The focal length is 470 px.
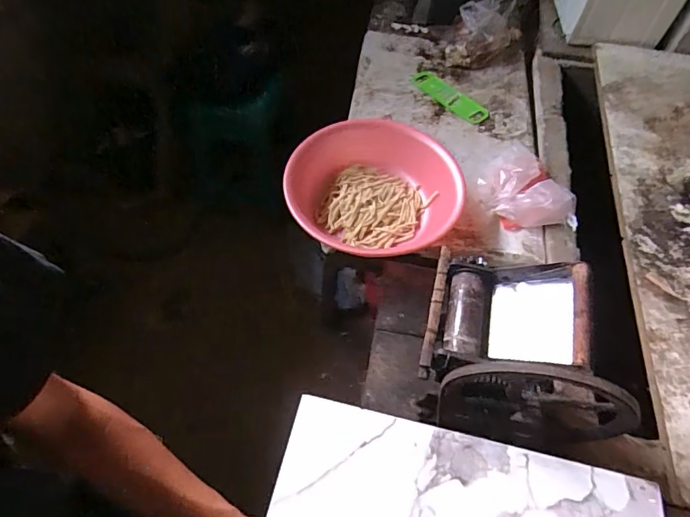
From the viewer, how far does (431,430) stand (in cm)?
65.4

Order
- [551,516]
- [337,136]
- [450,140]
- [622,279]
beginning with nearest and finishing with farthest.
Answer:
[551,516]
[622,279]
[337,136]
[450,140]

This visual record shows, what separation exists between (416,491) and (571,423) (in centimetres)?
29.4

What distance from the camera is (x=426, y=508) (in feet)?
1.971

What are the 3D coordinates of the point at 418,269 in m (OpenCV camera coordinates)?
(0.170, 0.025, 1.078)

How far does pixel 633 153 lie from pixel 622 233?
1.069ft

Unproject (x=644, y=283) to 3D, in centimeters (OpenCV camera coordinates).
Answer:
(68.9, 5.7, 107.8)

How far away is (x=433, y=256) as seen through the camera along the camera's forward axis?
3.818ft

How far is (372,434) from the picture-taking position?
0.646 metres

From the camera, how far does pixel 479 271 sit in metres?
0.794

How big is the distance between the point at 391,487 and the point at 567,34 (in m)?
1.640

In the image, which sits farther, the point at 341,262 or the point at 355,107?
the point at 341,262

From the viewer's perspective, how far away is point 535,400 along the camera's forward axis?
67.2 cm

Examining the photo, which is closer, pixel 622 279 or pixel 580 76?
pixel 622 279

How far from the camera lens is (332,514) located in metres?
0.591

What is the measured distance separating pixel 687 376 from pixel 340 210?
82.5 centimetres

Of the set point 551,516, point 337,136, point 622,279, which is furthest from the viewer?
point 337,136

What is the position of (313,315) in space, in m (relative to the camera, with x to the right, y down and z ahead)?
(-0.115, 0.205, 1.696)

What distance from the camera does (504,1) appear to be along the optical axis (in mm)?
1758

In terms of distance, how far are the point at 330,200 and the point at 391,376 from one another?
495 mm

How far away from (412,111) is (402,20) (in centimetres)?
55.3

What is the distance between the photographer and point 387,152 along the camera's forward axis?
124.1 centimetres

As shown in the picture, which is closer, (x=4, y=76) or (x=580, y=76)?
(x=4, y=76)
